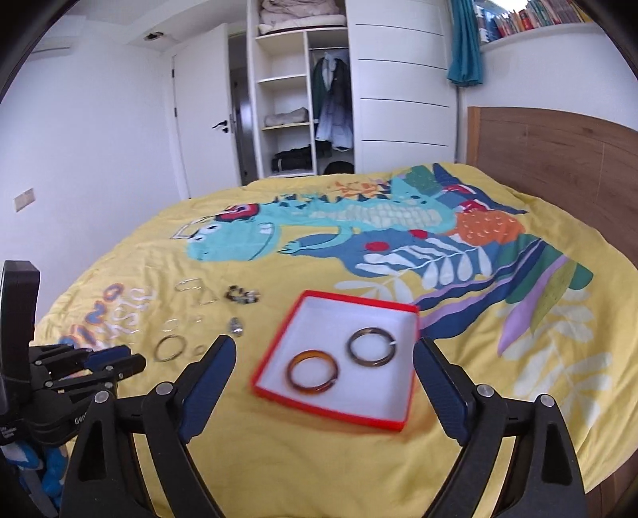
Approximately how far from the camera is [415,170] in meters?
1.088

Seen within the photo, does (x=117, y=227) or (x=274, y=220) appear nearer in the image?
(x=274, y=220)

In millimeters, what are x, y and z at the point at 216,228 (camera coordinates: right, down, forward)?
(-391, -160, 824)

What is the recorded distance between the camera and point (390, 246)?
613 mm

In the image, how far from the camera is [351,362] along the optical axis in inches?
13.79

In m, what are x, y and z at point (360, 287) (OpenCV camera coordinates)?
(0.072, 0.031, 0.491)

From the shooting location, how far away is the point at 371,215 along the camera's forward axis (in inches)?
30.90

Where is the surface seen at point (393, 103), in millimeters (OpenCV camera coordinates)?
(455, -1109, 1295)

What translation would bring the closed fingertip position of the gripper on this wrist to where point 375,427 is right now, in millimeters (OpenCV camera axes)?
(60, 149, 117)

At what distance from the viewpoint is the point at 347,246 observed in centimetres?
63.0

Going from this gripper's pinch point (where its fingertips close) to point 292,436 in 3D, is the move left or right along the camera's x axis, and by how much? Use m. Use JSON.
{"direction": "left", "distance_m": 0.039}

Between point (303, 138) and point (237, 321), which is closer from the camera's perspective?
point (237, 321)

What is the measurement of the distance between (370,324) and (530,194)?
99.1 centimetres

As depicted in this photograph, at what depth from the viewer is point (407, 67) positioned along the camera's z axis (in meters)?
1.136

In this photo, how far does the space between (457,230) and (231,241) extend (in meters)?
0.682

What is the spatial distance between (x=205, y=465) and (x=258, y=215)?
0.821m

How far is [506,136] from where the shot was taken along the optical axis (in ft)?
2.717

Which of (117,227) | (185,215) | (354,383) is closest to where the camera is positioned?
(354,383)

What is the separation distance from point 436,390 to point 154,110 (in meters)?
2.802

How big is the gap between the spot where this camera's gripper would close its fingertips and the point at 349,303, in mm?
297

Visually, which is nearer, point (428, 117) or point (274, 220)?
point (274, 220)

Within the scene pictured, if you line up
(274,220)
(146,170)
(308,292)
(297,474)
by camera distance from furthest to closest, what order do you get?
1. (146,170)
2. (274,220)
3. (308,292)
4. (297,474)

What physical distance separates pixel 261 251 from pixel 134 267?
0.447m

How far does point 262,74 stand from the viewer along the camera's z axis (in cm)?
134.8

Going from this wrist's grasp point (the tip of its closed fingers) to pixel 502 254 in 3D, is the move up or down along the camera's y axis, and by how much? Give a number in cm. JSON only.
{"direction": "up", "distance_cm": 7.9}

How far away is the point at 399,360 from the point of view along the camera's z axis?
13.31 inches

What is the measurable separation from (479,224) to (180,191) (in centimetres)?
269.2
